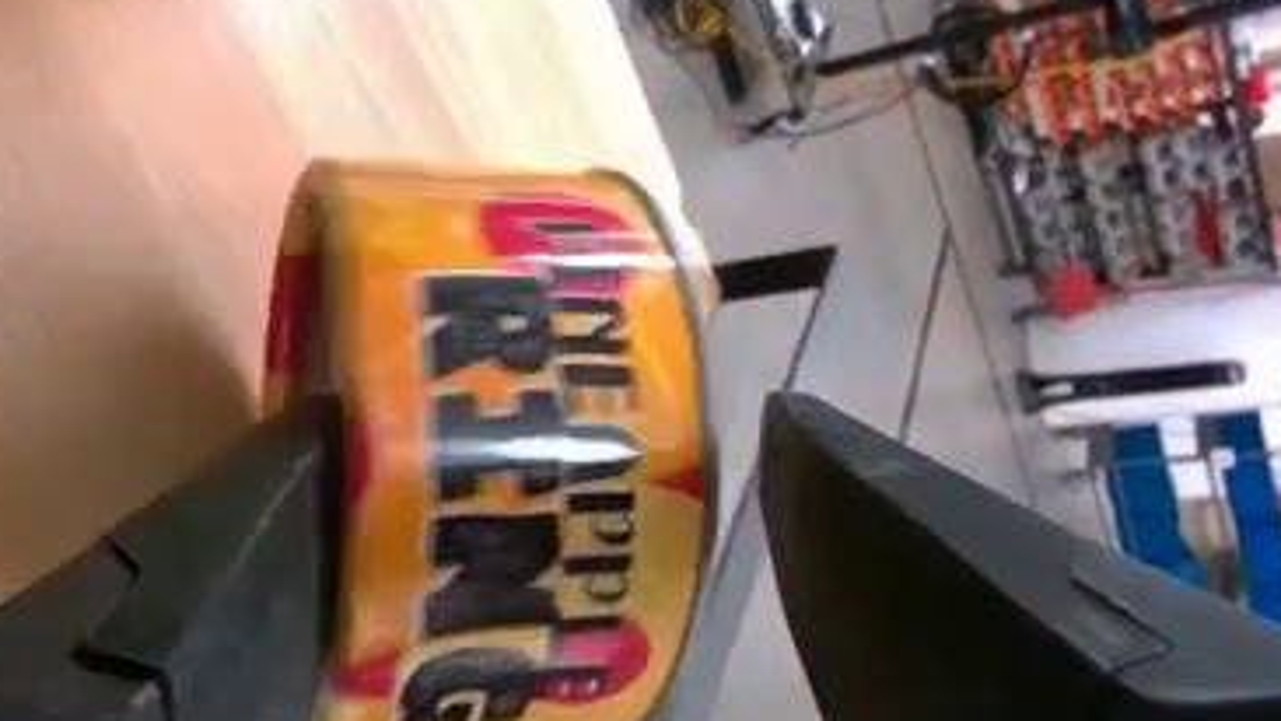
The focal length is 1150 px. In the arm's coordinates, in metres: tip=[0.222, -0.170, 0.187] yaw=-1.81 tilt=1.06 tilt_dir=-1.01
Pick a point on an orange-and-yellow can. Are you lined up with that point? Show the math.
Orange-and-yellow can: pixel (498, 463)
Spot straight below the gripper: (583, 461)
Error right in the picture ≈ -0.012 m
Error up in the picture ≈ -0.002 m
Picture right, in the arm's axes = (cos(yaw), sin(yaw)) = (cos(-1.81), sin(-1.81)) = (-0.237, -0.972)
Picture up, in the arm's axes = (-sin(yaw), cos(yaw)) = (0.972, -0.237)
Move = error right × picture right + error up × picture up = -0.012 × (-0.237, -0.972) + (-0.002) × (0.972, -0.237) = (0.001, 0.012) m
Goal = tip + move = (0.222, -0.170) + (0.001, 0.012) = (0.223, -0.158) m
Length of the move = √(0.001² + 0.012²) = 0.012 m
Lined up (within 0.02 m)? 0.012 < 0.02, so yes
